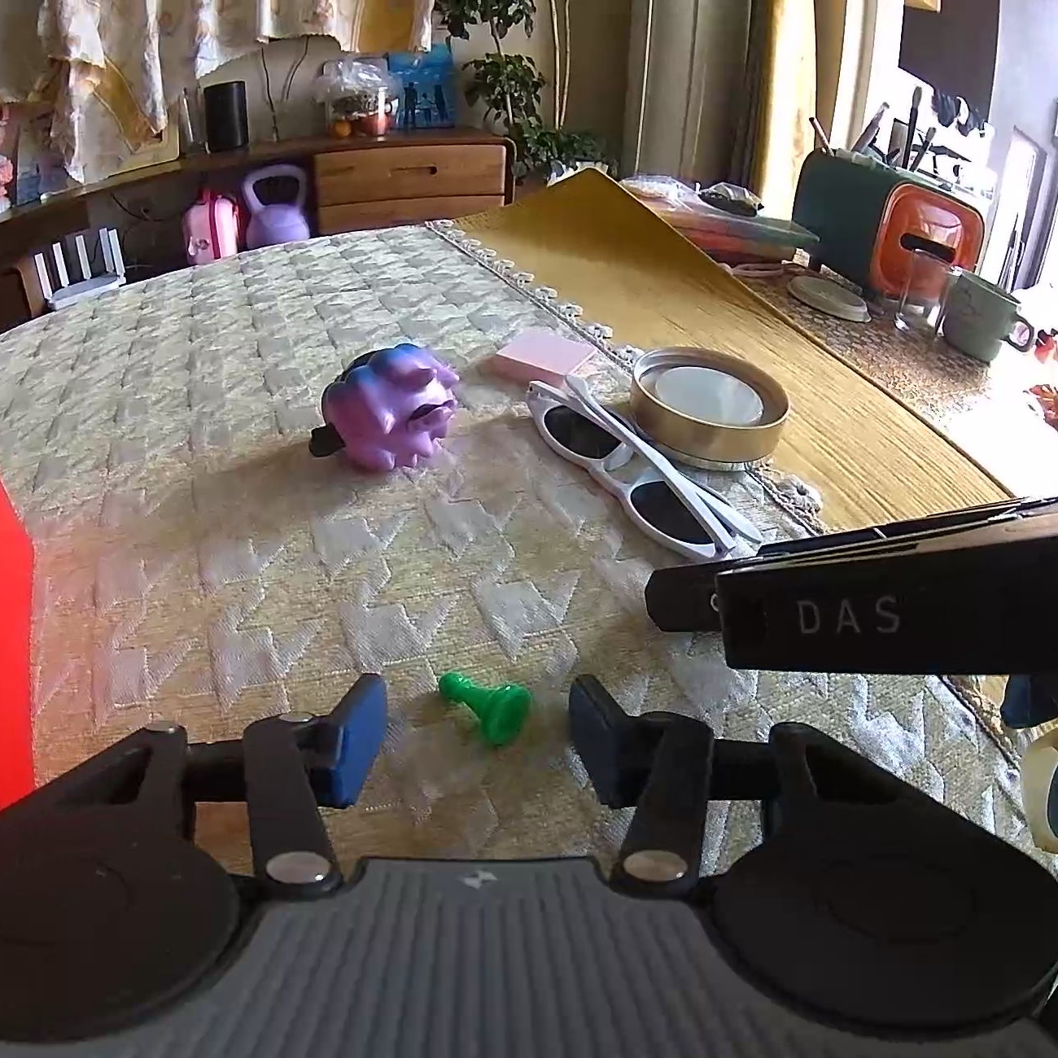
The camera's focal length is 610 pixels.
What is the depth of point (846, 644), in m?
0.090
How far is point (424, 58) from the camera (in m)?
1.353
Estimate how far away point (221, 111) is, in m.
1.271
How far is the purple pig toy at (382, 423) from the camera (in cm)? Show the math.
Real size ≈ 5.2 cm
Edges: (369, 471), (406, 343)
Size in the image = √((406 − 369)² + (471 − 343)²) = 133 px
Distance from the camera = focal length × real size ÷ size in the image = 610 × 5.2 ÷ 133 = 23.8 cm
